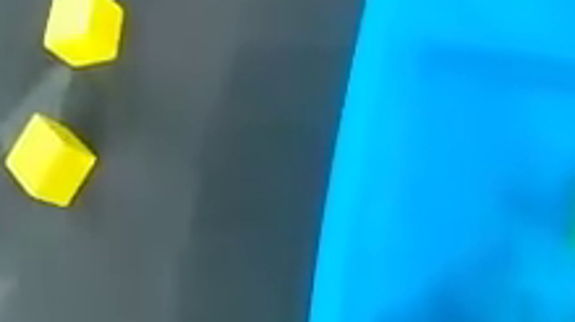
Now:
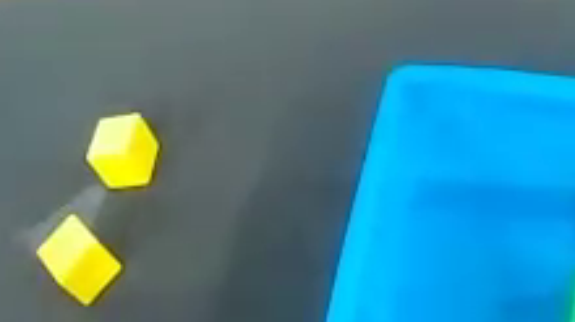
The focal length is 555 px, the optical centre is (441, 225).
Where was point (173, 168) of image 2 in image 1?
[142, 38]
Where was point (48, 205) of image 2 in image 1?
[11, 96]
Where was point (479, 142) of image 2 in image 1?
[491, 18]
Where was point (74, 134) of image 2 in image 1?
[31, 13]
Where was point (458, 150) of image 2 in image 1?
[466, 24]
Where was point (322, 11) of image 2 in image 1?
out of view
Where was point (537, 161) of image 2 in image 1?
[557, 39]
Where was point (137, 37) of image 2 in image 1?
out of view
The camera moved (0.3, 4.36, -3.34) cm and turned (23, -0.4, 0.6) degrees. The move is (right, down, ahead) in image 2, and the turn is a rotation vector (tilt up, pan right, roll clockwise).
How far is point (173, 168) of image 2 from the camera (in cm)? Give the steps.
Match in image 1: (142, 38)
Lens distortion: too large to triangulate
Depth by eye: about 29.7 cm
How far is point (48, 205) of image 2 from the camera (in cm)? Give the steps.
Match in image 1: (11, 96)
Lens distortion: too large to triangulate
Depth by eye: about 28.7 cm
